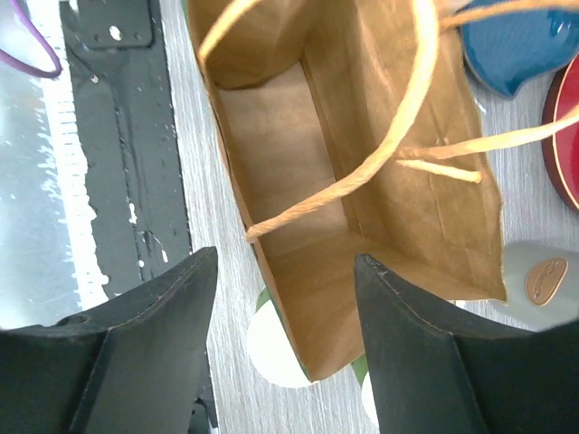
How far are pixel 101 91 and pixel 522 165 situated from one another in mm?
518

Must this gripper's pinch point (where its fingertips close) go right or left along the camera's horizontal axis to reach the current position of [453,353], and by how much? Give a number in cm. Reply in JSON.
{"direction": "right", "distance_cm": 3.0}

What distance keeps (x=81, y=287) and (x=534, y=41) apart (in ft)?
1.995

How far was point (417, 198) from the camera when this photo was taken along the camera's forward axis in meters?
0.230

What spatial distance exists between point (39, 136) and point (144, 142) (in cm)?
10.7

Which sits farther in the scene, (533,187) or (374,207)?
(533,187)

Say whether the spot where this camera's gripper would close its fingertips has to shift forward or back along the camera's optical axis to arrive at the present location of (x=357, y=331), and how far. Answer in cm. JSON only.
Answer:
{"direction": "forward", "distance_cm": 2.9}

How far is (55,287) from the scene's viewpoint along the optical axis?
391 millimetres

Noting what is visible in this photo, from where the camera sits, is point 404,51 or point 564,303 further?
point 564,303

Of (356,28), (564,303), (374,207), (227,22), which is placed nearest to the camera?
(227,22)

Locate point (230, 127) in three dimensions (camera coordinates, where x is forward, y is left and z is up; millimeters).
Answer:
(400, 68, 101)

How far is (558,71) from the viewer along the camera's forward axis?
1.465ft

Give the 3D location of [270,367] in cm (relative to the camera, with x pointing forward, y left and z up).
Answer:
(31.9, 1.9, -13.7)

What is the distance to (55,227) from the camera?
38.5 centimetres

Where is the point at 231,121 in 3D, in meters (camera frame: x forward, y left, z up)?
(0.399, 0.067, 0.107)

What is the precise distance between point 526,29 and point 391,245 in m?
0.343

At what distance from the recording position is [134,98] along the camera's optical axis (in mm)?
383

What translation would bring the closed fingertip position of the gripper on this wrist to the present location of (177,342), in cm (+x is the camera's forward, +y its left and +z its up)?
(-5.0, 2.9, -1.7)

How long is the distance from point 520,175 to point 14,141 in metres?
0.602

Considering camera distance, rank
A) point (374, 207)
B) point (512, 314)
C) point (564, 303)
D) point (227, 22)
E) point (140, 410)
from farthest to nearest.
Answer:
point (512, 314), point (564, 303), point (374, 207), point (227, 22), point (140, 410)

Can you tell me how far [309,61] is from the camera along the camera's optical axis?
359 millimetres

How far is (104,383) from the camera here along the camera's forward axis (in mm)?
61

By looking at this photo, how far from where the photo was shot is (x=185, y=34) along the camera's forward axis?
0.385 metres

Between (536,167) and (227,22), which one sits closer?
(227,22)

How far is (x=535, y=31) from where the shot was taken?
1.400 feet

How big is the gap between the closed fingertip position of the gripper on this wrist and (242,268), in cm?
28.1

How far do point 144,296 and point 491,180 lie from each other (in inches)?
6.04
